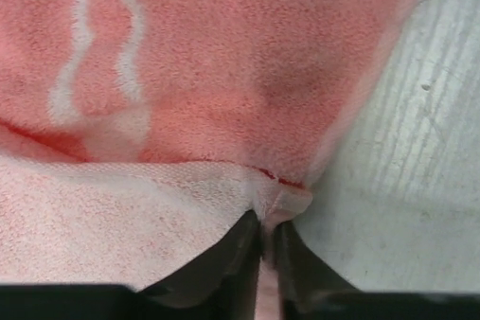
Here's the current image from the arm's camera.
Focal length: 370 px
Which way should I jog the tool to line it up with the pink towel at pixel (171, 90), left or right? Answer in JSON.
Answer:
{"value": "left"}
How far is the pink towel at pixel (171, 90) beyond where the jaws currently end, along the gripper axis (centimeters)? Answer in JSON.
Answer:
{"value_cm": 2.3}
